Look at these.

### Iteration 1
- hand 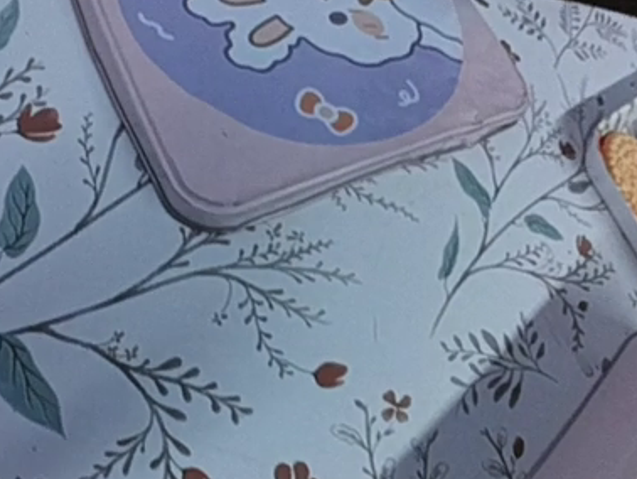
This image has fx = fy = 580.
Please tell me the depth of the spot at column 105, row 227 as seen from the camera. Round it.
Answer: ~0.18m
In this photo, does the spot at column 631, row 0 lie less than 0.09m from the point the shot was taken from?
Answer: no

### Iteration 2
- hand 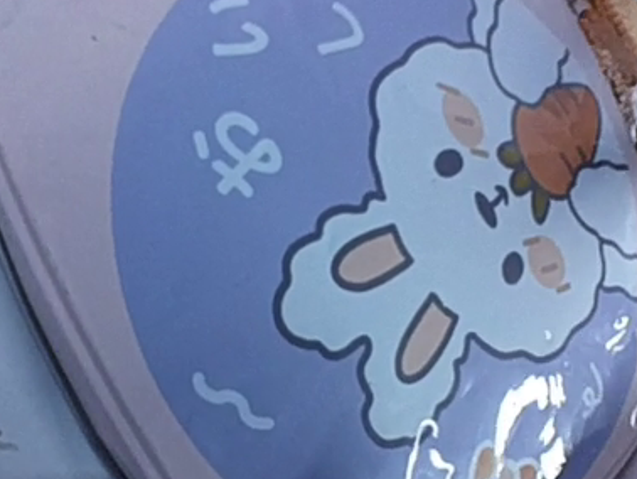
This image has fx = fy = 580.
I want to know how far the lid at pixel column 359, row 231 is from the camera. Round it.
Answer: ~0.12m
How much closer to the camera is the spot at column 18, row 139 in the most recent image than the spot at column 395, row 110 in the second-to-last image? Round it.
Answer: 0.14m

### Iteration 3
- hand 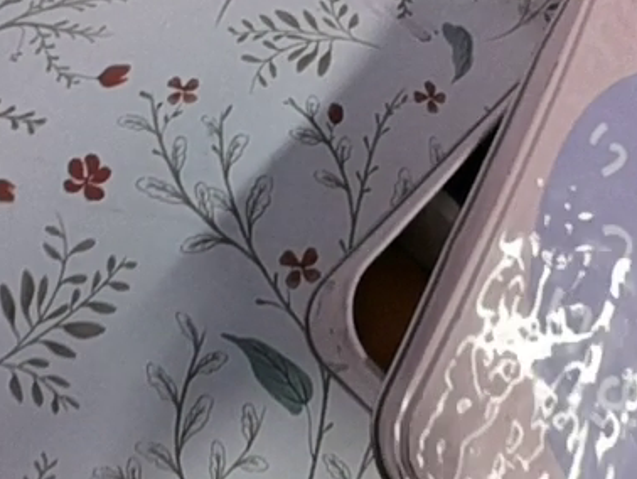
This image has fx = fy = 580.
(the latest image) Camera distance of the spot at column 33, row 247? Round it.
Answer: ~0.18m
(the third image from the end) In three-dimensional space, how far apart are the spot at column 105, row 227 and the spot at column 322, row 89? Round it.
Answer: ~0.10m
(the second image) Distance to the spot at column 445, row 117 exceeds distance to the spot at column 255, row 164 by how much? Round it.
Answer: ~0.03m
